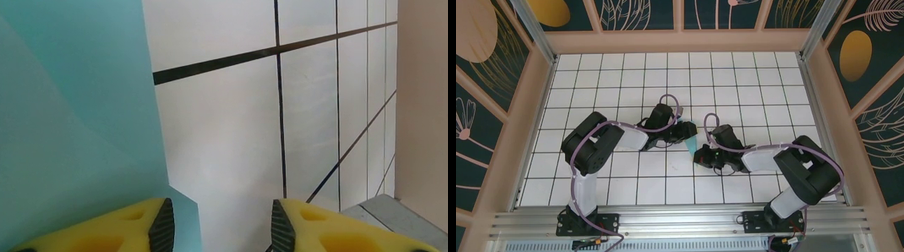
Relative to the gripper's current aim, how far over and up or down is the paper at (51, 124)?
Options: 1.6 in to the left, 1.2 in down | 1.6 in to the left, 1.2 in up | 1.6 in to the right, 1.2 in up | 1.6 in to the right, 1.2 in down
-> 1.6 in to the left, 1.2 in up
